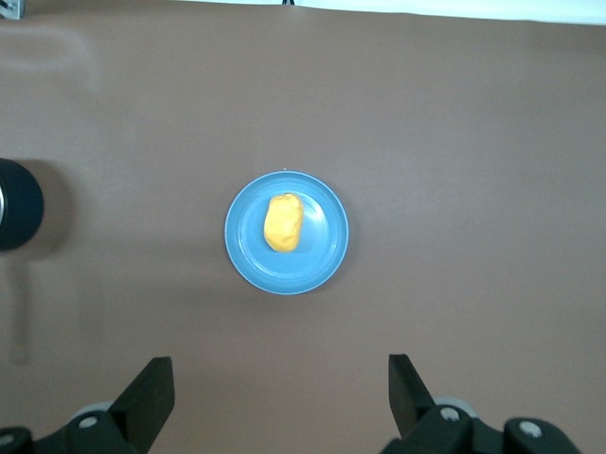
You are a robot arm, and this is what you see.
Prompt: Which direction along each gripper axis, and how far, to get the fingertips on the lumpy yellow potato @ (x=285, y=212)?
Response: Go 0.6 inches to the left, 1.5 inches up and 15.6 inches forward.

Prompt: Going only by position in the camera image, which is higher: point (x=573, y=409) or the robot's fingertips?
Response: The robot's fingertips are higher in the camera image.

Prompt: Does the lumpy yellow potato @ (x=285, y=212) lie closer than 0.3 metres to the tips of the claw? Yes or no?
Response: no

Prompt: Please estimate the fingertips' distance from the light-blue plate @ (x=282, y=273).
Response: 17.1 inches in a straight line.

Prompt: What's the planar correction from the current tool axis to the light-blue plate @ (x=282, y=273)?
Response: The alignment correction needed for the light-blue plate @ (x=282, y=273) in the gripper's frame is 0.9 inches to the left and 2.5 inches down.

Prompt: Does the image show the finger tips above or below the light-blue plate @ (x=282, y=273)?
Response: In the image, the finger tips are below the light-blue plate @ (x=282, y=273).

